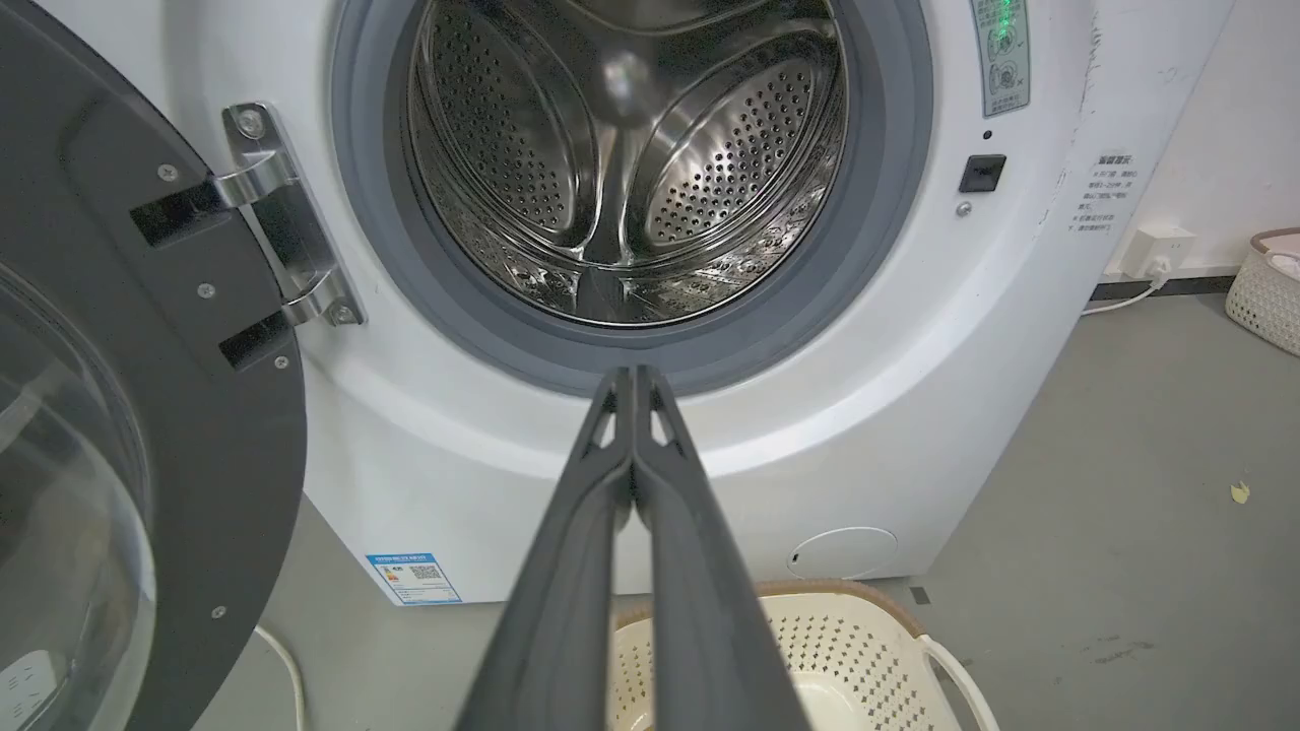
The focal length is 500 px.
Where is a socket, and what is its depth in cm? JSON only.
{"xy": [1158, 242], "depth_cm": 86.6}
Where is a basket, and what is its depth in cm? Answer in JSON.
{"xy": [859, 651], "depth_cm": 45.4}
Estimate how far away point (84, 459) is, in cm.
15.9
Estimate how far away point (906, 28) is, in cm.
24.0
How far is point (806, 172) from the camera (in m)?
0.360
